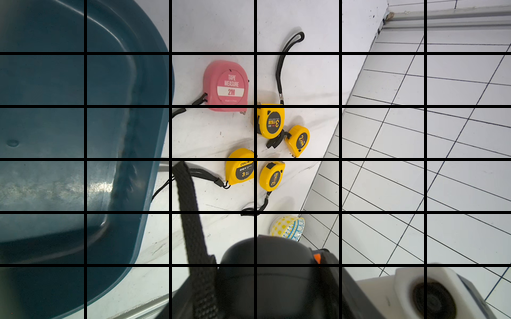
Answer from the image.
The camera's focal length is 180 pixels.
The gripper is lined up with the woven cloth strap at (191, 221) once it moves 28 millimetres to the left and 36 millimetres up.
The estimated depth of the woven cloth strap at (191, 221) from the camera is 70 millimetres.
